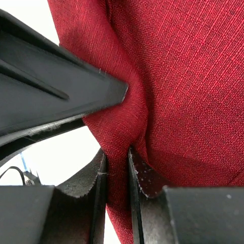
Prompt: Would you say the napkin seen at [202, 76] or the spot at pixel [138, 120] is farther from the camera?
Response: the spot at pixel [138, 120]

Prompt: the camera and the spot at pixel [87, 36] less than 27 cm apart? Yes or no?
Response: Yes.

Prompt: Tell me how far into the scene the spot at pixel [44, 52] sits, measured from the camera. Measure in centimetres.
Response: Looks like 10.3 cm.

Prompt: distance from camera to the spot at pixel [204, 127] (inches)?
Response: 4.4 in from the camera.

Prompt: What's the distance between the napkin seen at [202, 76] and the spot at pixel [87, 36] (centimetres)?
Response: About 7.4 cm.

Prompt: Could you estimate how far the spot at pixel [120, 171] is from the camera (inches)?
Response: The camera is 4.9 in from the spot at pixel [120, 171].

